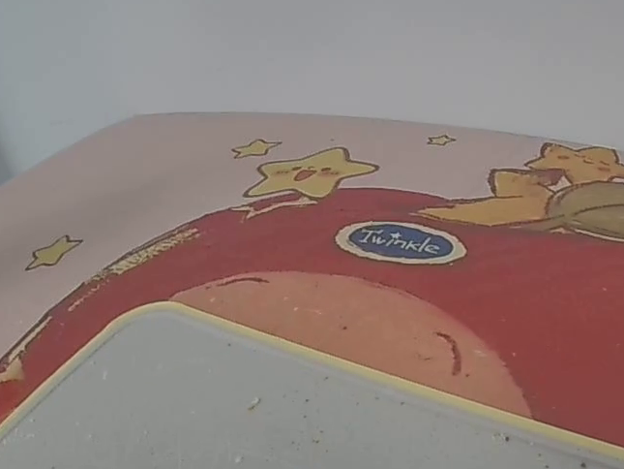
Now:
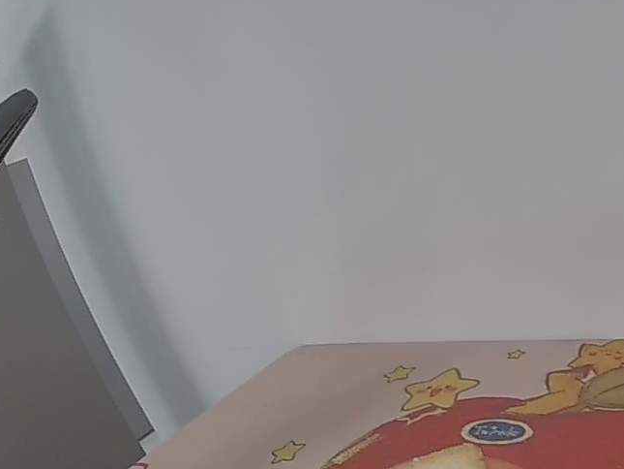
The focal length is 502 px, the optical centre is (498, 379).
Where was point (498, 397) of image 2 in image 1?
[407, 191]
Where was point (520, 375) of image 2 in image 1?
[445, 167]
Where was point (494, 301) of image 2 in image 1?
[419, 62]
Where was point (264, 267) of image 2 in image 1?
[96, 0]
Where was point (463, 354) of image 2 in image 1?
[357, 132]
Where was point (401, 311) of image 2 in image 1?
[275, 66]
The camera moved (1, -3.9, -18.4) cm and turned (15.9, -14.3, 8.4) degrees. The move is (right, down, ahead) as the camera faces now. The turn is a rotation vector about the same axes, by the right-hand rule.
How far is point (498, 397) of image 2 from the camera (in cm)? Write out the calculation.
In image 1: (407, 191)
Lens distortion: too large to triangulate
Estimated depth ≈ 47.0 cm
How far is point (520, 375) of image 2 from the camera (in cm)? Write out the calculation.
In image 1: (445, 167)
Lens distortion: too large to triangulate
Estimated depth ≈ 49.5 cm
